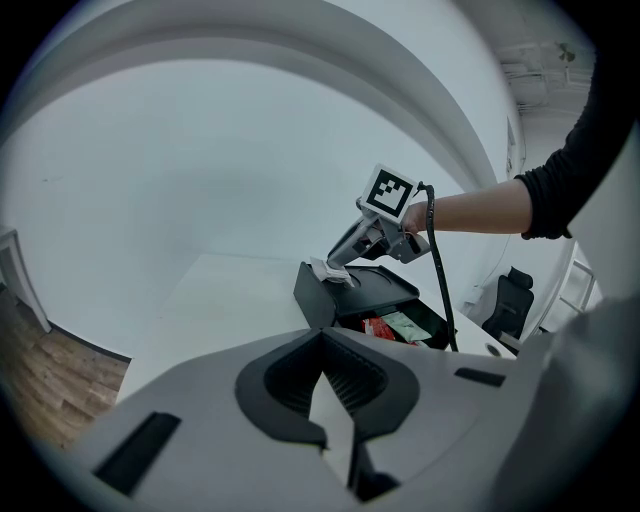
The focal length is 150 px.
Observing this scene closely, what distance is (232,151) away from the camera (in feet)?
1.03

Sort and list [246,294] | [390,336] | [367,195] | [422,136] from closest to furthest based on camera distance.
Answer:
[367,195] → [390,336] → [246,294] → [422,136]

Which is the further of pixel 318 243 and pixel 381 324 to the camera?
pixel 318 243

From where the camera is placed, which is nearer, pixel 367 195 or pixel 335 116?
pixel 367 195

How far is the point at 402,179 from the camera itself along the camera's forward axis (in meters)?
0.18

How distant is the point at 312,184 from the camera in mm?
426

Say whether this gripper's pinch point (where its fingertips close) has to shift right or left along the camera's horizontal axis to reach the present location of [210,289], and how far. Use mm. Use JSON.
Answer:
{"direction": "left", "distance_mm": 229}

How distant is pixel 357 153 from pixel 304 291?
458 mm

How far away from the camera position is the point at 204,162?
0.30 meters

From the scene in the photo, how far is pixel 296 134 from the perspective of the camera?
1.159ft

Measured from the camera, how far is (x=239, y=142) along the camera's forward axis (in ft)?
1.02

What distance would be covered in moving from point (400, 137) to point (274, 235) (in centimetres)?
60.3

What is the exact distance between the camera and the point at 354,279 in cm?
31.6

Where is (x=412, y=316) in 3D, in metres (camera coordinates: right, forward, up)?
(0.215, 0.308, -0.143)

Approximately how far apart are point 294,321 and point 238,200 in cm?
34.2

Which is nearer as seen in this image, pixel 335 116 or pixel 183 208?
pixel 183 208

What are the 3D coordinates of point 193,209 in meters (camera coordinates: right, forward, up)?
(-0.347, 0.331, 0.127)

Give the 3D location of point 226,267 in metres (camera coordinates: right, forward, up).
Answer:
(-0.240, 0.349, -0.030)

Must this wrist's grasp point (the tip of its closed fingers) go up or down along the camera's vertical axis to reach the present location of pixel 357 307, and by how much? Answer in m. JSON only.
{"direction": "down", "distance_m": 0.025}

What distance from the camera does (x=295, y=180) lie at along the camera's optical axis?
0.40 metres

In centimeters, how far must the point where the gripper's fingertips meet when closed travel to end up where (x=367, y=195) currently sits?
17.2

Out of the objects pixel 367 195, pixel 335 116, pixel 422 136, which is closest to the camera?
pixel 367 195

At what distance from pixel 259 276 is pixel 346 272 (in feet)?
0.71

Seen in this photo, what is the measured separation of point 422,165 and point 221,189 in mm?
781

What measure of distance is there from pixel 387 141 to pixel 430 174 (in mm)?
309

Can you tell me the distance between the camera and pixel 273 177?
0.38m

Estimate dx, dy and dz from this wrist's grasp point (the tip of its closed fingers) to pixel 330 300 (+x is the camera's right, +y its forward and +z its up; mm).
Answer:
(6, 98, -10)
